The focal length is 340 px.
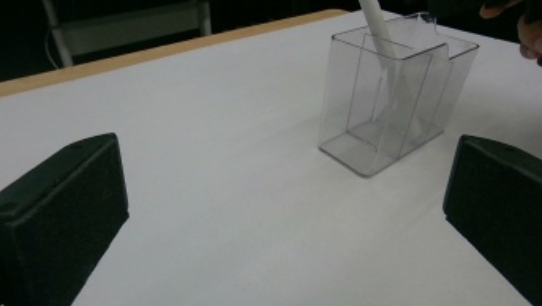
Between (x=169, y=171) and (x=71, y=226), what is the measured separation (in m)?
0.234

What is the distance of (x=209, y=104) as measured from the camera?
0.393 meters

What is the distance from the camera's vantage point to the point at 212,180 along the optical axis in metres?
0.286

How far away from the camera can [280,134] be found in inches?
13.60

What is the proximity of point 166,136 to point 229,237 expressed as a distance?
0.146 metres

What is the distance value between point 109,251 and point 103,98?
23.3 cm

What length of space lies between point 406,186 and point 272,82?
0.749ft

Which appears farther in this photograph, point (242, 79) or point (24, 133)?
point (242, 79)

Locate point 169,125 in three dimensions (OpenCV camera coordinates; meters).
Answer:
(-0.105, -0.029, 0.355)

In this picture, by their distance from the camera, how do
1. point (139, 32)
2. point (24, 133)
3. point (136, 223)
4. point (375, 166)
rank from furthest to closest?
point (139, 32)
point (24, 133)
point (375, 166)
point (136, 223)

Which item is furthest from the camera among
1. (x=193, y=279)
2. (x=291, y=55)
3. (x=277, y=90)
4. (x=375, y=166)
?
(x=291, y=55)

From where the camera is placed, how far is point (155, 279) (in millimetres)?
208

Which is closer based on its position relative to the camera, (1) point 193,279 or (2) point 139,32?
(1) point 193,279

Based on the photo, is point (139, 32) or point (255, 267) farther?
point (139, 32)

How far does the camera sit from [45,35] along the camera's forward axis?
5.036 feet

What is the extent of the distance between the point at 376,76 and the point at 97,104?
0.304m

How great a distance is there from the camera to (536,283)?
0.069 m

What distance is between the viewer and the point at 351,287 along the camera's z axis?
0.208 m

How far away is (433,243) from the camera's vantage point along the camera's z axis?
23.8 centimetres

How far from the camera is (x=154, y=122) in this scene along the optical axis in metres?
0.358

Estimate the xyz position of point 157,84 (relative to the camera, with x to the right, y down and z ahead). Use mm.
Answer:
(-144, -87, 431)

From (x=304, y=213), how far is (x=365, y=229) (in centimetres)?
4.5

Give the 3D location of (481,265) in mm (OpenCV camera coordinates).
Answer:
(137, 74, 224)
